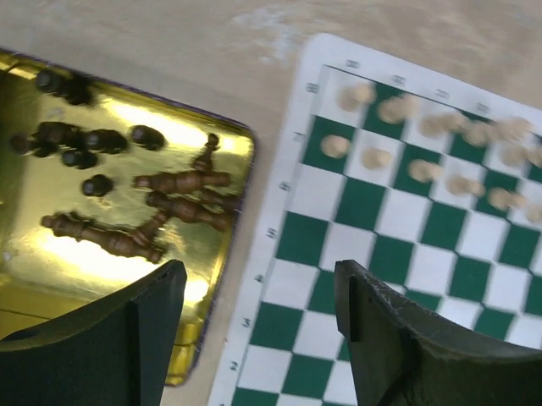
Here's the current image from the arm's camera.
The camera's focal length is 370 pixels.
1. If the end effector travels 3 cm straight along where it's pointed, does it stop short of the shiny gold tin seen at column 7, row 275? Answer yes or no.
Yes.
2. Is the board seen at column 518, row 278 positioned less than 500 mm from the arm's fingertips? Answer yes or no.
Yes.
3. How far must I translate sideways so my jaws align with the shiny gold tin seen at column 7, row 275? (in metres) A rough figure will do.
Roughly 0.19 m left for the shiny gold tin seen at column 7, row 275.
